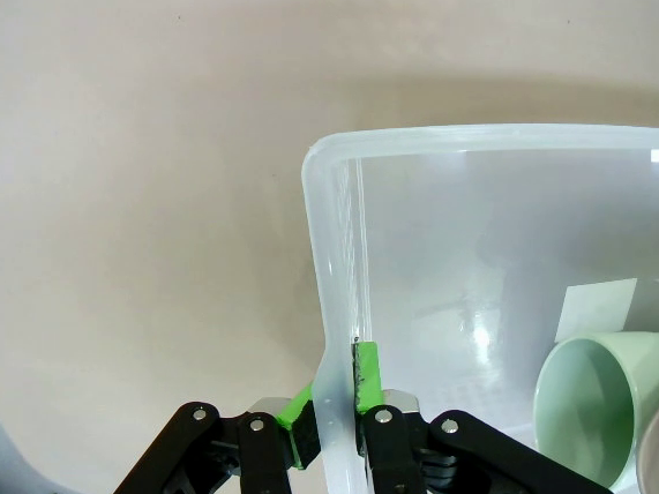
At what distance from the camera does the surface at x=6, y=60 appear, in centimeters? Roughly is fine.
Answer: 18cm
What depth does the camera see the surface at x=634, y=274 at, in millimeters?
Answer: 194mm
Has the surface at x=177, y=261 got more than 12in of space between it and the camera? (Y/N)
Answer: N
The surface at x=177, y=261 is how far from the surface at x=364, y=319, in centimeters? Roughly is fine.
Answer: 11cm
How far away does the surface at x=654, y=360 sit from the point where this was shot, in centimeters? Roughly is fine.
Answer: 14cm
